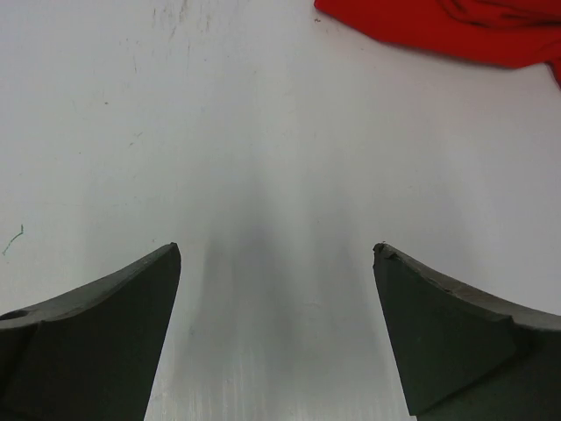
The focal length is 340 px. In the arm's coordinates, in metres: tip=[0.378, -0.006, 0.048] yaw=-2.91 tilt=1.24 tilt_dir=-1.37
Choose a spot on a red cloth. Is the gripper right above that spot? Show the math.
Red cloth: at (514, 34)
Going straight down, the gripper lands at: (269, 267)
Gap right in the picture ~ 0.159 m
Gap up in the picture ~ 0.151 m
Picture right, in the arm's axes = (cos(yaw), sin(yaw)) = (cos(-2.91), sin(-2.91)) = (-0.973, -0.230)
Picture up, in the arm's axes = (-sin(yaw), cos(yaw)) = (0.230, -0.973)
Move = gap right * picture right + gap up * picture up = 0.159 * (-0.973, -0.230) + 0.151 * (0.230, -0.973) = (-0.120, -0.183) m
Goal = tip + move = (0.378, -0.006) + (-0.120, -0.183) = (0.258, -0.189) m
Distance to move = sqrt((-0.120)**2 + (-0.183)**2) = 0.219 m
Lined up (within 0.02 m)? 0.219 >= 0.02, so no
